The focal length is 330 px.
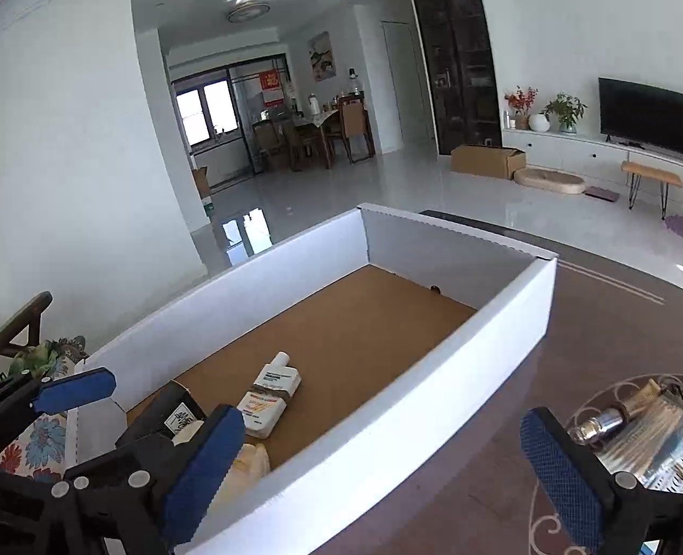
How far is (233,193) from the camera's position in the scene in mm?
4365

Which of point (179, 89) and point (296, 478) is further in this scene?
point (179, 89)

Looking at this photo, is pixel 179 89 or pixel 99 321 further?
pixel 179 89

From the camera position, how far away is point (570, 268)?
15.84 inches

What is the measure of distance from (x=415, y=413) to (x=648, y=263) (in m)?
1.763

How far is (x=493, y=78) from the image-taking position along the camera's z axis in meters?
2.425

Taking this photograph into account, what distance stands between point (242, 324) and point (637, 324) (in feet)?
1.698

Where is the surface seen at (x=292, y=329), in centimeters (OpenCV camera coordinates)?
(-6.5, 6.7, 42.7)

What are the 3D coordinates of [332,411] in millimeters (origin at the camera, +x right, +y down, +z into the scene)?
(-11, 126, 295)

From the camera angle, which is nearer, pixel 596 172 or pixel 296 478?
pixel 296 478

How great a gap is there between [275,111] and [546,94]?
4465 millimetres

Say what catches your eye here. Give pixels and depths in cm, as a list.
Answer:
- white rectangular bottles [269, 392]: 31.4 cm
- white-walled cardboard box [374, 427]: 17.0 cm

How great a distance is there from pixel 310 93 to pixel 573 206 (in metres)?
4.559

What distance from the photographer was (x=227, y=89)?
4.727m

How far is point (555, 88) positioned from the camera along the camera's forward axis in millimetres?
2054

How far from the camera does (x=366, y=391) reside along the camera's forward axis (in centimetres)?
30.6

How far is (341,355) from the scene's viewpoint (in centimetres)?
36.0

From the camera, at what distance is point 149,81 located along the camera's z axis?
2482 millimetres
